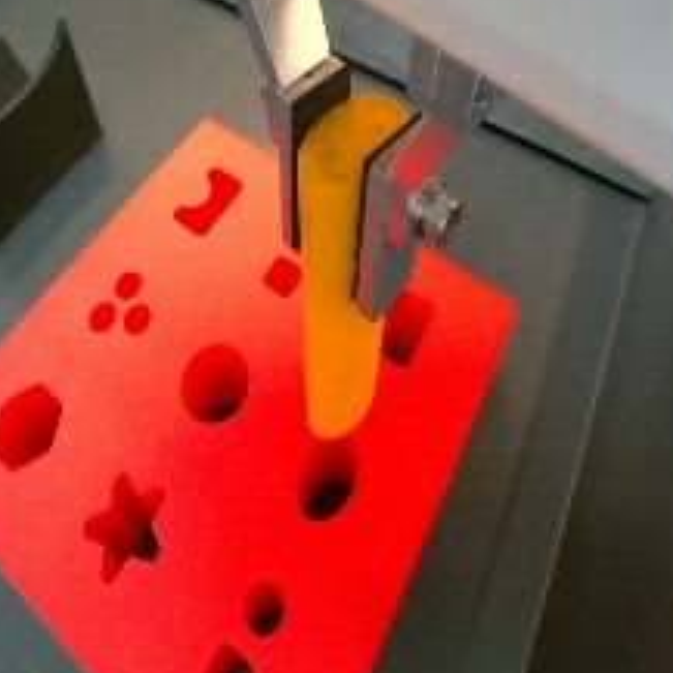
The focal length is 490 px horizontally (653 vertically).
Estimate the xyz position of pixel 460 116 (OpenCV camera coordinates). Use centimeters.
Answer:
(2.5, -3.3, 9.8)

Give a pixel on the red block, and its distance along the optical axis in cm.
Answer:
[237, 479], 22.4 cm

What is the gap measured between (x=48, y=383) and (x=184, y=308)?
0.075 meters

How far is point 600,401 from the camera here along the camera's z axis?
29.8 centimetres

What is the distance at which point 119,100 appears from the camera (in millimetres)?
423

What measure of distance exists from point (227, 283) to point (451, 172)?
0.203m

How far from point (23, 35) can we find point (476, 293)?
0.476m

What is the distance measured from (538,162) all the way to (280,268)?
232 mm

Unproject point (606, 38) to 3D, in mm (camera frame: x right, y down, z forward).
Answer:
(32, -27, 60)

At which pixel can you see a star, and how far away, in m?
(128, 519), 0.233 m

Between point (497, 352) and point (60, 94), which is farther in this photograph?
point (60, 94)

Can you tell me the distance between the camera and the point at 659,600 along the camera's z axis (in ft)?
0.627

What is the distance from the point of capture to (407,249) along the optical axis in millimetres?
132

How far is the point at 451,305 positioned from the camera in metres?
0.270

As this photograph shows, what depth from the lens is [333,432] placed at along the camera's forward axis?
19.3cm

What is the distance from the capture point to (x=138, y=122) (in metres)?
0.410

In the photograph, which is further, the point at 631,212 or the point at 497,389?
the point at 631,212

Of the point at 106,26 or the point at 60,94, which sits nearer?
the point at 60,94

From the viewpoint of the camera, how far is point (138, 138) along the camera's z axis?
401 millimetres
